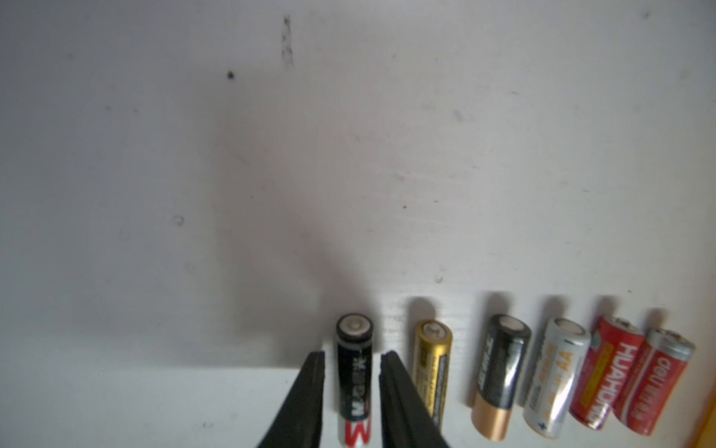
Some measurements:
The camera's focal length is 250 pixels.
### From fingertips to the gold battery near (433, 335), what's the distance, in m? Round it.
approximately 0.03 metres

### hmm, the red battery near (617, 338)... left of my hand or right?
right

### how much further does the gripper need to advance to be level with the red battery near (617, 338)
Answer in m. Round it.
approximately 0.01 metres

